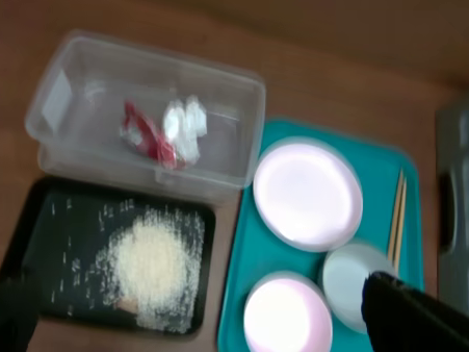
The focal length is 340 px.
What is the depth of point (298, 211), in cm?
55.0
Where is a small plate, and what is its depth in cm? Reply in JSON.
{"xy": [286, 312], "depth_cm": 48.0}
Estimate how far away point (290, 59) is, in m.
0.692
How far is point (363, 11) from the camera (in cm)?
61.6
